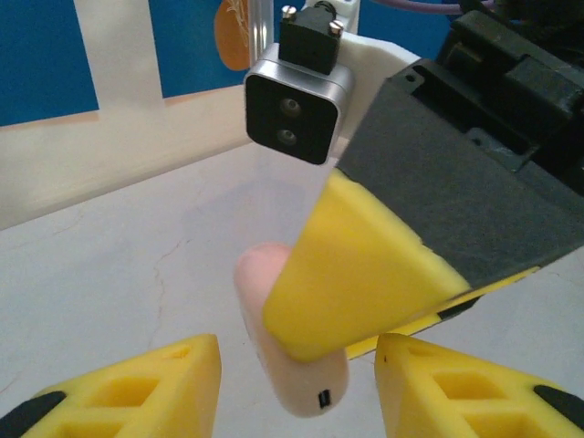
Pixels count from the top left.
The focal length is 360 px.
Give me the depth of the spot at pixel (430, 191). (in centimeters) 7.6 cm.
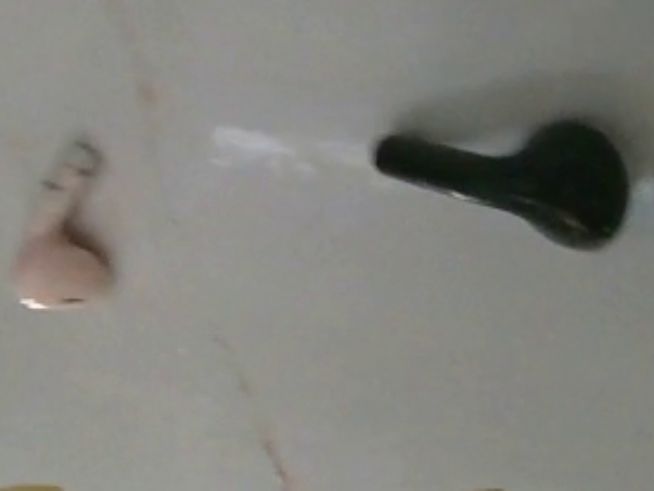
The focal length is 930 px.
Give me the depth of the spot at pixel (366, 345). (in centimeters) 15.0 cm.
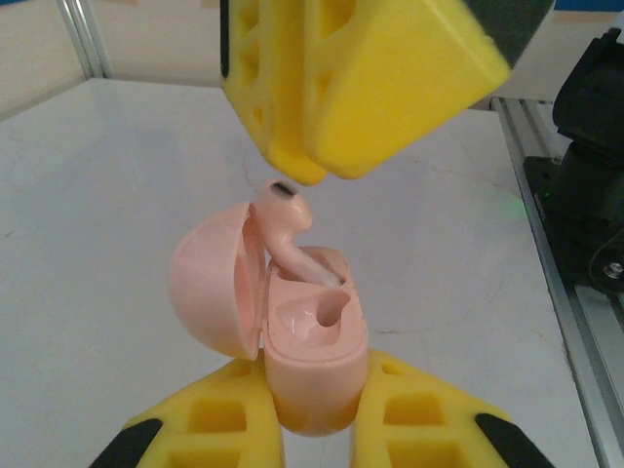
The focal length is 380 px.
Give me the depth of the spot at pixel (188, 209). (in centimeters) 38.9 cm.
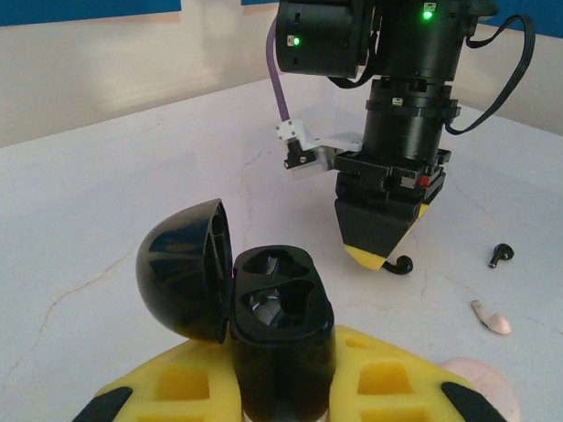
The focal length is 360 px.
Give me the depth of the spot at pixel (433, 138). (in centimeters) 25.6 cm.
